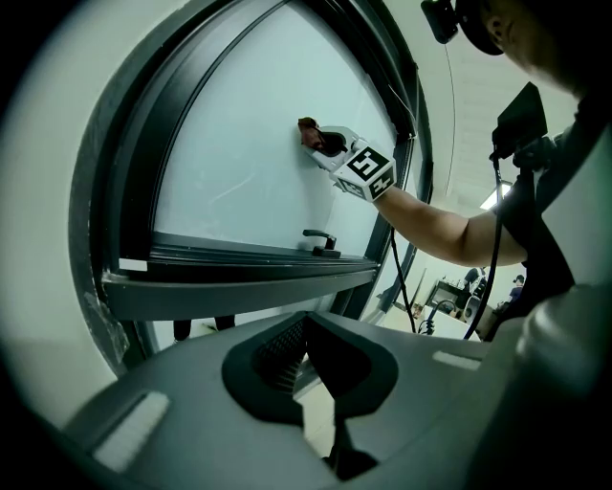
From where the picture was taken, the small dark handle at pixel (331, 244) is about 16.3 in away.
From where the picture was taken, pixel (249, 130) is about 8.5 in away.
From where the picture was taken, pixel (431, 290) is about 97.9 in away.
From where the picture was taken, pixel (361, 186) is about 8.1 in away.
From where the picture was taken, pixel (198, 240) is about 8.1 in away.
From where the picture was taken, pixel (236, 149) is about 8.5 in away.
